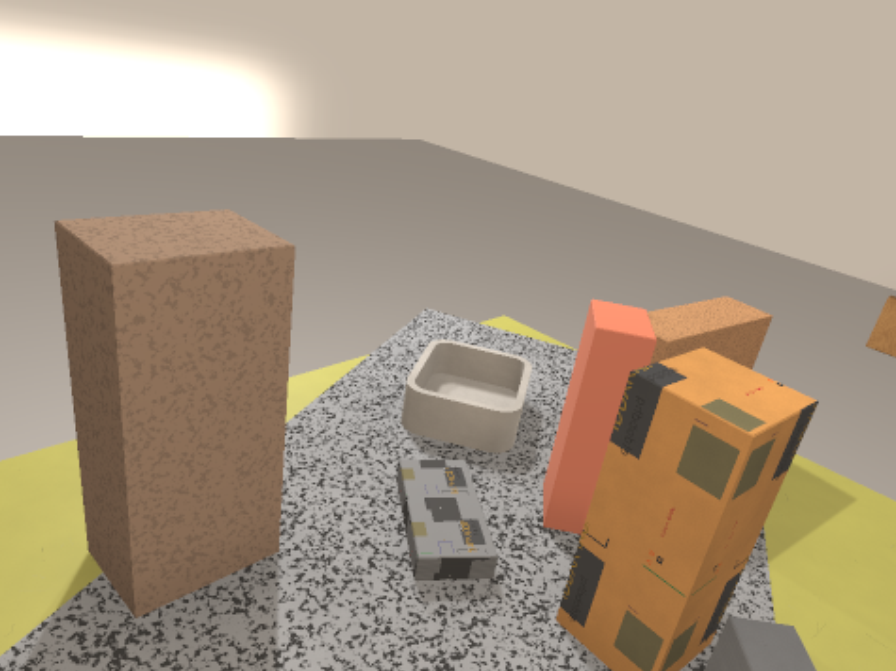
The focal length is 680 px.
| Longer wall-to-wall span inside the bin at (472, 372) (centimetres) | 10.6 |
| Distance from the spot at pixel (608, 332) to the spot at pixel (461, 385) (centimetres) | 26.0 |
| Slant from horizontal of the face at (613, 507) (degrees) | 90 |
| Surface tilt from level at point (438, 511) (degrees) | 0 |
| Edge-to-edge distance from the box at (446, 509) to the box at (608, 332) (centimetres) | 5.1 |
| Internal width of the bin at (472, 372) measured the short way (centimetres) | 9.0 |
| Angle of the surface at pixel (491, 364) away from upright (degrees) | 1 |
